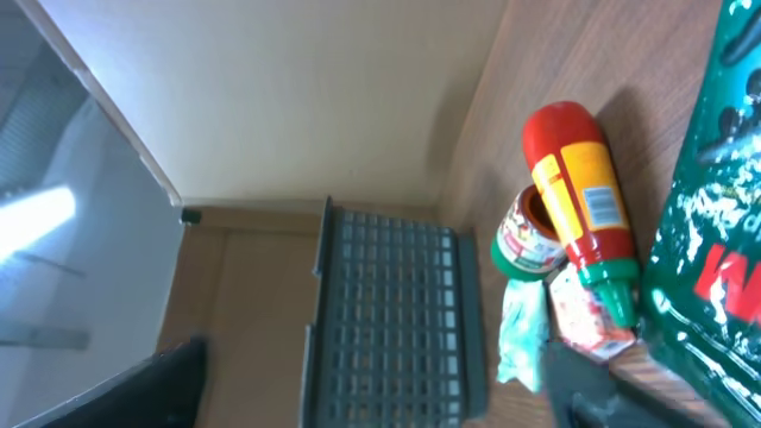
forward gripper travel left to the teal packet near column 702, row 281 - 102 mm
the teal packet near column 702, row 281 left/right from fingers - right 175 mm
